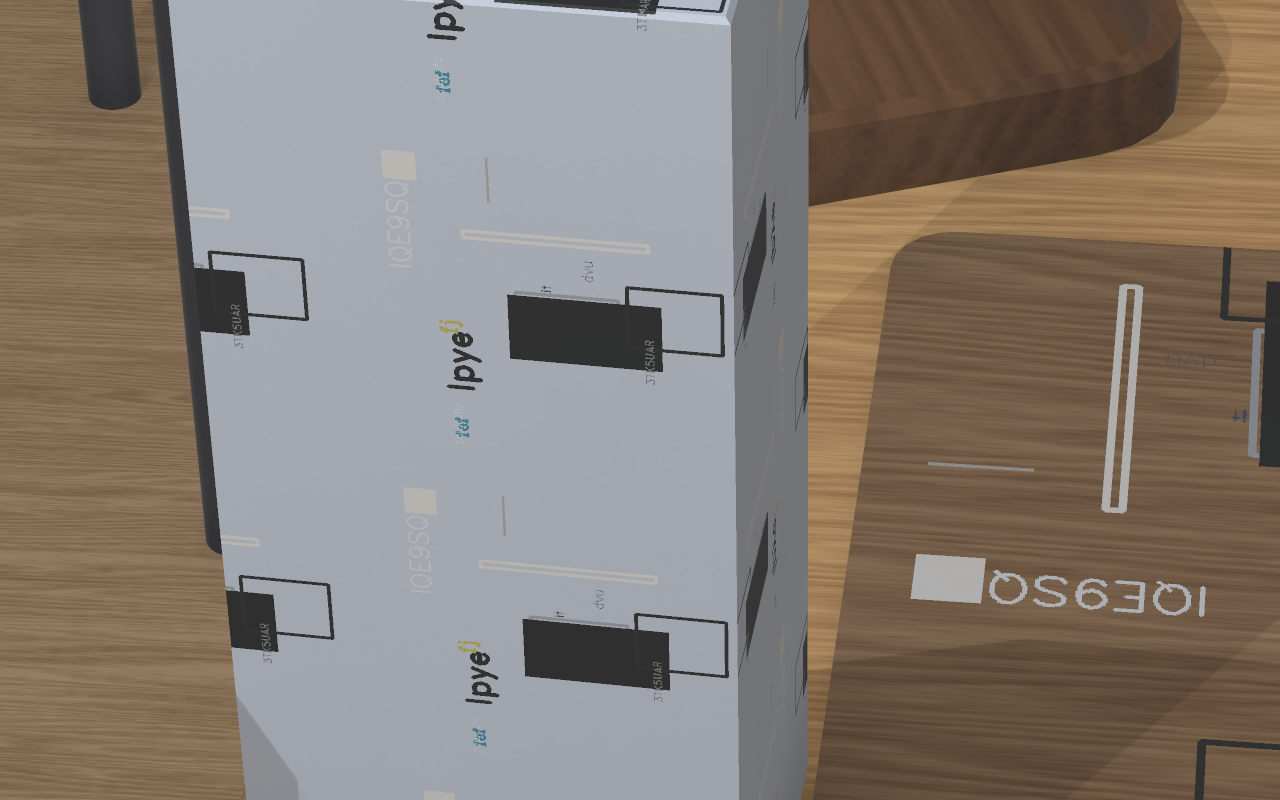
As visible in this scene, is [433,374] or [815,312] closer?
[433,374]

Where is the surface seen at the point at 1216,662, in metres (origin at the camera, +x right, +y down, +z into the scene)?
(0.099, 0.045, 0.811)

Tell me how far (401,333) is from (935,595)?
0.19 m

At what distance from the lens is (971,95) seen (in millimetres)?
919

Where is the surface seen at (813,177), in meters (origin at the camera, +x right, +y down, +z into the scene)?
(0.034, -0.043, 0.917)

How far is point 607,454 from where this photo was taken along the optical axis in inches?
26.17

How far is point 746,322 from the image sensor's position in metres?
0.66

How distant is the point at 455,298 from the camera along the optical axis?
652 mm

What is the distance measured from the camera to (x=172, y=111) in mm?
2053

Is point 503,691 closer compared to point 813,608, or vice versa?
point 503,691

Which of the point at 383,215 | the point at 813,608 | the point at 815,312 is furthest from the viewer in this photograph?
the point at 815,312

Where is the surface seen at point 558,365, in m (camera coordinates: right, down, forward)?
(-0.011, -0.005, 0.656)

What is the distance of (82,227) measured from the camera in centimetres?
241.2

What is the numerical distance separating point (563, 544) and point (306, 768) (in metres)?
0.06

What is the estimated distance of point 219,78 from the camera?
2.087ft

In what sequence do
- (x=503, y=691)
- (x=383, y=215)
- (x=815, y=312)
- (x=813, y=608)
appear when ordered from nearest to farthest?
(x=383, y=215), (x=503, y=691), (x=813, y=608), (x=815, y=312)

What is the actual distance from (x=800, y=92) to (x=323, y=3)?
9.9 cm

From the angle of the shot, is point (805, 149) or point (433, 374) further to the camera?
point (805, 149)

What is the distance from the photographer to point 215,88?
63.7 centimetres

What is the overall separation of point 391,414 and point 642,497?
0.122ft

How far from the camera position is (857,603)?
2.707 ft

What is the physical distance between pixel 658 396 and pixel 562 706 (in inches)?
2.42

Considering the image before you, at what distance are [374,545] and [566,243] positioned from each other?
0.06 m
